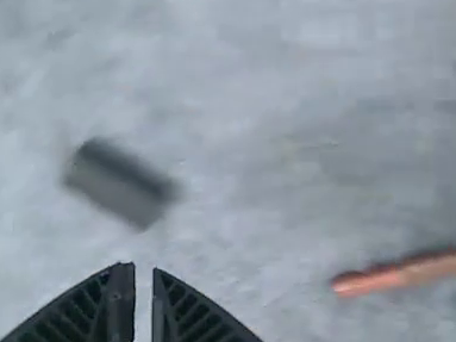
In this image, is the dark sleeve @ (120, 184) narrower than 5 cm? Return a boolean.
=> True
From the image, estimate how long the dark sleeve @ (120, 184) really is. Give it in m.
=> 0.04
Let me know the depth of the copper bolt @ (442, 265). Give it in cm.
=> 20
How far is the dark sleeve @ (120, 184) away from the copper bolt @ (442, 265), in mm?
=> 125
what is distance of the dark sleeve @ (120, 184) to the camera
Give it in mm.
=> 191
